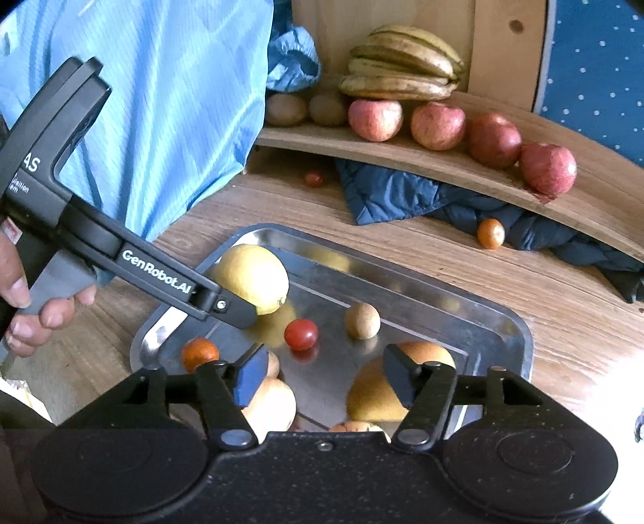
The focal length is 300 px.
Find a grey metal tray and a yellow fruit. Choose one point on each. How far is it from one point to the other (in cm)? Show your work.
Grey metal tray: at (329, 277), depth ~ 27.9 cm
Yellow fruit: at (246, 270), depth ~ 22.3 cm
Gap in the image plane ~ 6.3 cm
Depth gap = 27.9 - 22.3 = 5.6 cm
Distance = sqrt(gap in the image plane**2 + depth gap**2) = sqrt(6.3**2 + 5.6**2) = 8.4 cm
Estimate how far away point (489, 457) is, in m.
0.04
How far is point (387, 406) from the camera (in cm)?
16.3
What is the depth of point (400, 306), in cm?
25.4
